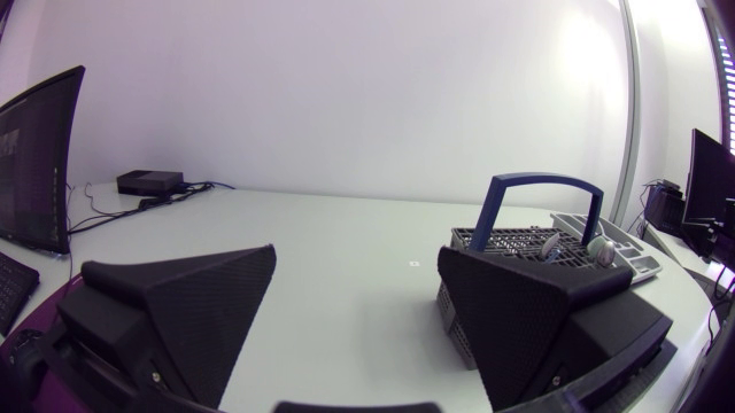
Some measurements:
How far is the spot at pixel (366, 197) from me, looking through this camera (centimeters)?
83.1 centimeters

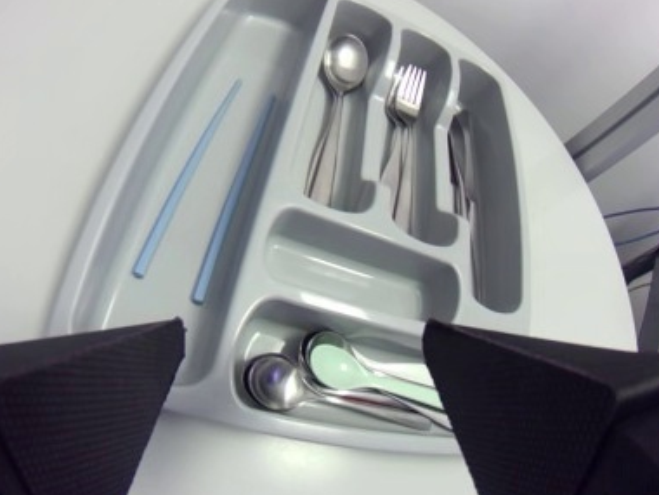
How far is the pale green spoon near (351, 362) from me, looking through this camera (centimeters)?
22.1 centimeters

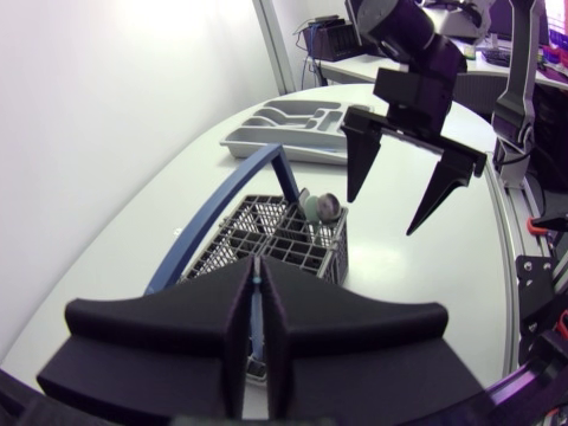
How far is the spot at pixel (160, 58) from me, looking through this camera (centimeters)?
70.2 centimeters

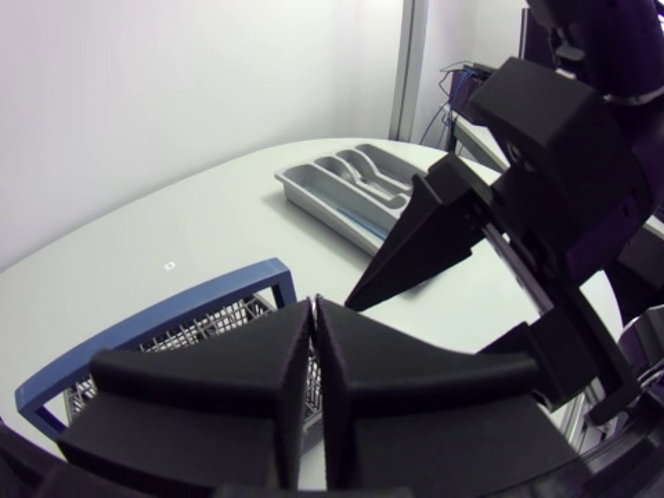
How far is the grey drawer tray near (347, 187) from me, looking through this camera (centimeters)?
59.0 centimeters

